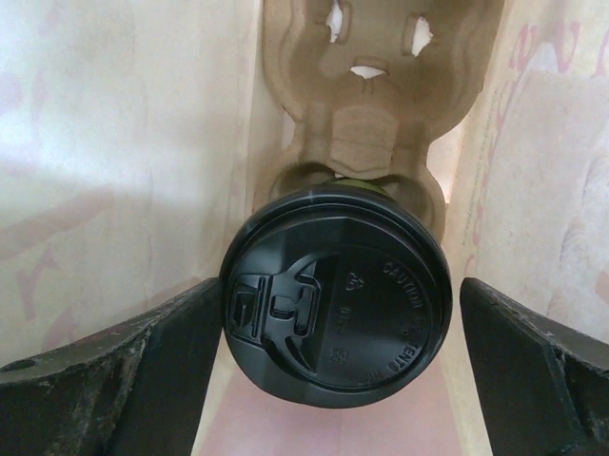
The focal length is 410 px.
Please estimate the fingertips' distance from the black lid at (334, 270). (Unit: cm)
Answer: Around 2.3 centimeters to the black lid at (334, 270).
